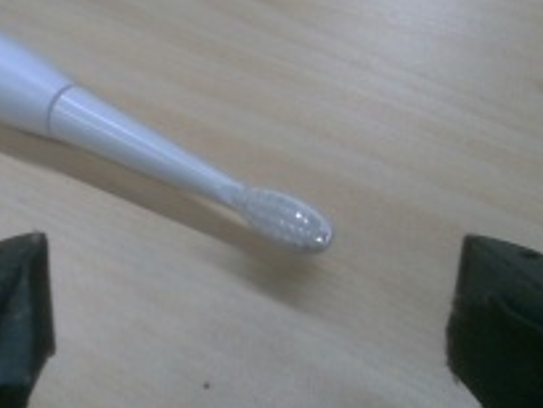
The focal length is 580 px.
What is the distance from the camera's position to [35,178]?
0.159 metres

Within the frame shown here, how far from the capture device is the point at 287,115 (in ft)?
0.586

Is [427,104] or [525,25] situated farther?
[525,25]

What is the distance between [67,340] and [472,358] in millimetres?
90

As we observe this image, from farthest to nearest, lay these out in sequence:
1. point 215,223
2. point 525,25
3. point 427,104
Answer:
point 525,25 > point 427,104 > point 215,223

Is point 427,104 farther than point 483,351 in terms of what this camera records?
Yes

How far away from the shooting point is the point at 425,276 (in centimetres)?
15.1

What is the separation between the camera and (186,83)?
0.184m

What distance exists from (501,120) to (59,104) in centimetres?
13.0

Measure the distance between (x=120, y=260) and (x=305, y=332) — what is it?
1.98 inches

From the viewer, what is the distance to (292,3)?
0.209m

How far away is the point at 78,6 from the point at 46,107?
68 mm

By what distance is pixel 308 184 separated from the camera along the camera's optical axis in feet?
0.539

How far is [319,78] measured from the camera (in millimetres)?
189

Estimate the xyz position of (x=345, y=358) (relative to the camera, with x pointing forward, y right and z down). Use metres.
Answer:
(0.136, 0.017, 0.036)

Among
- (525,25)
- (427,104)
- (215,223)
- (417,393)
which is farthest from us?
(525,25)

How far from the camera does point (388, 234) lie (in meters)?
0.157

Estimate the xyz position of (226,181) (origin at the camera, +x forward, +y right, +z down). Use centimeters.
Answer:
(14.9, -1.2, -0.6)

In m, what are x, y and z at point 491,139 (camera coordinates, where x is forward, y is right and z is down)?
(0.178, 0.063, -0.019)

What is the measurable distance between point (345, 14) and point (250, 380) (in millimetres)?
134

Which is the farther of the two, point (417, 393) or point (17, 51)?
point (17, 51)

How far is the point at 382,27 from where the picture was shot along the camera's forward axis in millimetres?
204

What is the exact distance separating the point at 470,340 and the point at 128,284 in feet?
0.271
